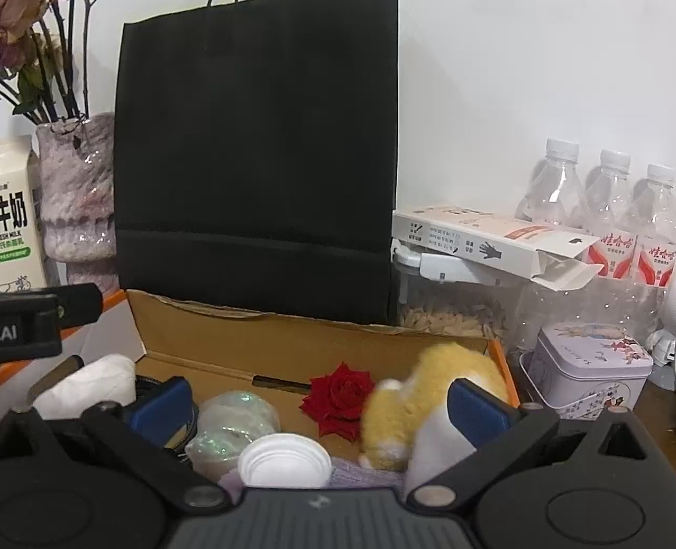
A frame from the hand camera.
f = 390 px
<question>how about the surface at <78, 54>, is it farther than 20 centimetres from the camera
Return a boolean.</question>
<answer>True</answer>
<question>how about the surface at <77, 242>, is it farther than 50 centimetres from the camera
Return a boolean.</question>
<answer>False</answer>
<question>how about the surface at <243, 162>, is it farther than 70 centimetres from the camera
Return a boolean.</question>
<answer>False</answer>
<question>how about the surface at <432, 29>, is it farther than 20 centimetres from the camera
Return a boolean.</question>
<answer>True</answer>
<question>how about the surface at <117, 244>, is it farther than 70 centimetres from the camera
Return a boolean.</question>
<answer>False</answer>
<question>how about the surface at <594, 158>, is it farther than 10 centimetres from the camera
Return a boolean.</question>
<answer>True</answer>
